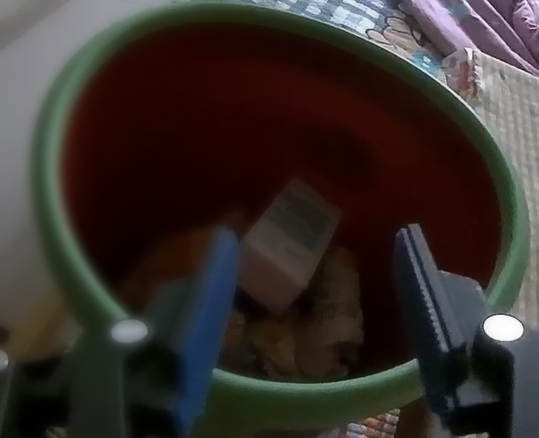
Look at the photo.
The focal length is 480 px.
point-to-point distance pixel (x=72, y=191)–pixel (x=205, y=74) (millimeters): 122
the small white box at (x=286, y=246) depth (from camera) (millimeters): 320
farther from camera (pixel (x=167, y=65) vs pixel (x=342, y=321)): pixel (x=342, y=321)
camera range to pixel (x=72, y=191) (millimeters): 221
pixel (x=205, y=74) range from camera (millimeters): 294
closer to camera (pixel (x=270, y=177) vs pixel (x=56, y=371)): pixel (x=56, y=371)
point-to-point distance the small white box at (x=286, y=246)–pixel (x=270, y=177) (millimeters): 69
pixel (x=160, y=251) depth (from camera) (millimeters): 359
